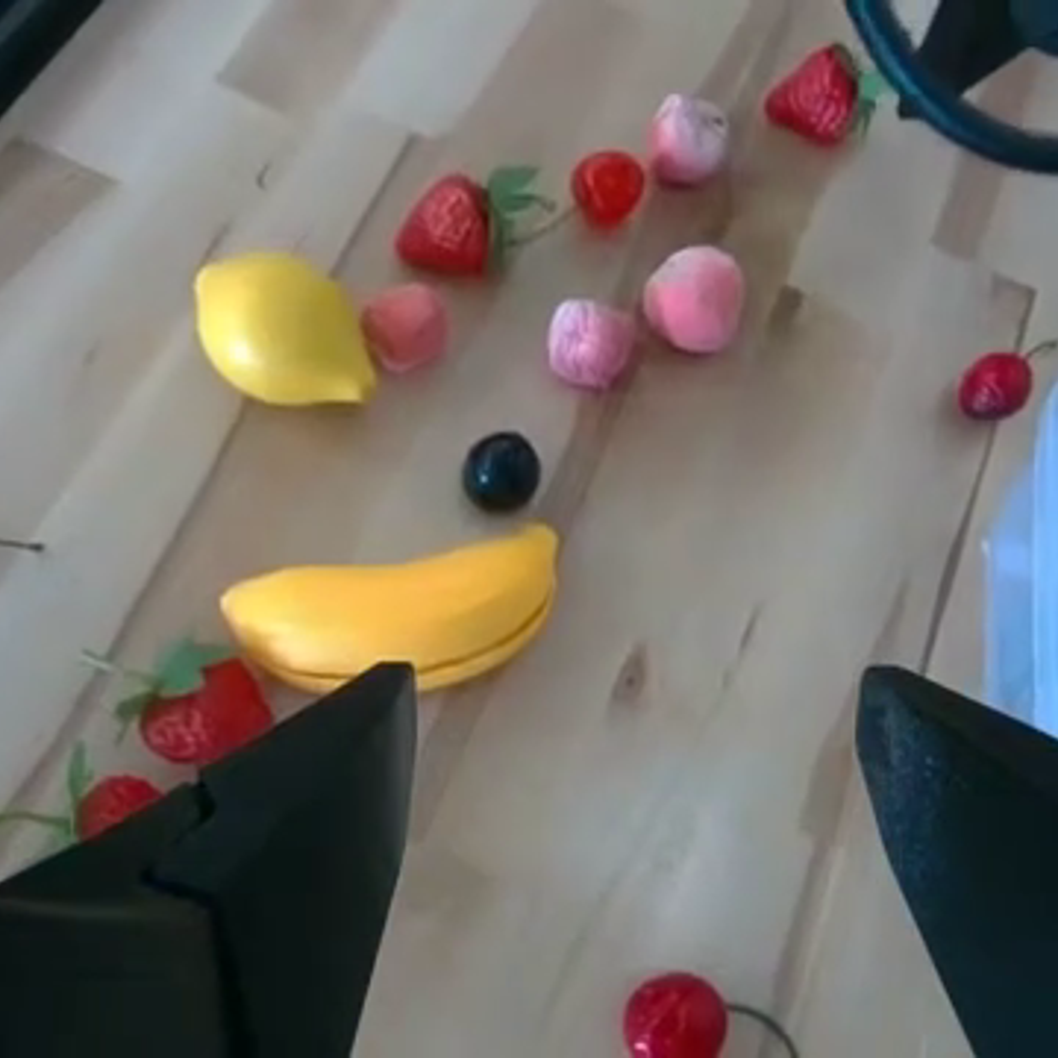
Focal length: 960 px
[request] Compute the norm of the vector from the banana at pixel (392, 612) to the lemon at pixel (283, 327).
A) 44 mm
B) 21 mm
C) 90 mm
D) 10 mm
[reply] C
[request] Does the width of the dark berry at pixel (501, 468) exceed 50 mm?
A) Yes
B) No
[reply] B
